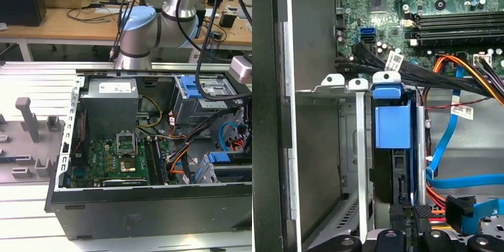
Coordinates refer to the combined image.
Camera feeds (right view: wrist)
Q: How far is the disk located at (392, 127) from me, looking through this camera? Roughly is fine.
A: approximately 16 centimetres
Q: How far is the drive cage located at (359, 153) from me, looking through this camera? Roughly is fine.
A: approximately 17 centimetres
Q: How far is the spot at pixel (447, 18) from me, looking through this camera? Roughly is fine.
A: approximately 28 centimetres
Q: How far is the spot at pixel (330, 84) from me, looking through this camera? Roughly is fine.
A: approximately 17 centimetres
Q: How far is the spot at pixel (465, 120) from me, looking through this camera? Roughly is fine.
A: approximately 31 centimetres
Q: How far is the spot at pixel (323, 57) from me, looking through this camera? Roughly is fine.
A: approximately 26 centimetres
